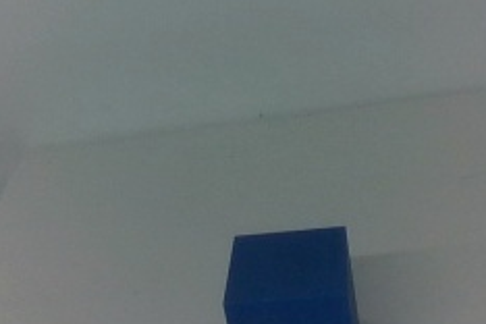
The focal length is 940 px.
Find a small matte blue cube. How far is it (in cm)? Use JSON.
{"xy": [291, 310], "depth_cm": 37.1}
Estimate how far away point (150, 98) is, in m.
0.647
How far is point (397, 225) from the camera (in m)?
0.499
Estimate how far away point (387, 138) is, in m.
0.591
